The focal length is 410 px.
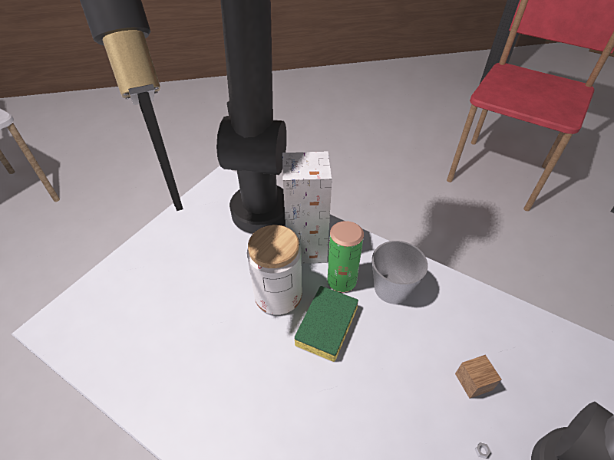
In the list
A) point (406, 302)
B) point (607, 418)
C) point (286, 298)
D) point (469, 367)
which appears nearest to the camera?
point (607, 418)

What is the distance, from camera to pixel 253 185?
0.753 m

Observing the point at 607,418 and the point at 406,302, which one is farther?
the point at 406,302

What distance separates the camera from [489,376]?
0.583 meters

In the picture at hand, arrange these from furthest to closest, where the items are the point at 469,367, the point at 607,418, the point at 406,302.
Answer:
1. the point at 406,302
2. the point at 469,367
3. the point at 607,418

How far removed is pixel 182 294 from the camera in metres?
0.722

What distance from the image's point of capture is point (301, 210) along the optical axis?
0.663 m

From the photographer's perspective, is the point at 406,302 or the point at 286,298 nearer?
the point at 286,298

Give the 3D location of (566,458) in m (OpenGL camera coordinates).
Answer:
(0.290, -0.255, -0.458)

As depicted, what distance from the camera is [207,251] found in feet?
2.583

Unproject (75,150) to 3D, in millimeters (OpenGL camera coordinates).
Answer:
(-1276, 438, -2262)

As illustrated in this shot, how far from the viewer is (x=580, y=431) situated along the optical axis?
0.457 meters

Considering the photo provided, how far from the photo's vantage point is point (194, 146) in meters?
2.284

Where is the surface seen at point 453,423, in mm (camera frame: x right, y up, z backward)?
(207, -273, -577)

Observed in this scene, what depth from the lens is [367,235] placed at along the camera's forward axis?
81.5cm

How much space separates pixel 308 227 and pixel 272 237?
91 millimetres

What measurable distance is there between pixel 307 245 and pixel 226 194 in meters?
0.265

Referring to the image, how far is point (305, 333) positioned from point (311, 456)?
170mm

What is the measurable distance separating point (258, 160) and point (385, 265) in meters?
0.289

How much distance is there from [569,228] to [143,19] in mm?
2011

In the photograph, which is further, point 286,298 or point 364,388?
point 286,298

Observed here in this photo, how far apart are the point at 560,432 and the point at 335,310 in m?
0.342

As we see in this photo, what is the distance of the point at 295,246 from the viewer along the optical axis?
0.609m
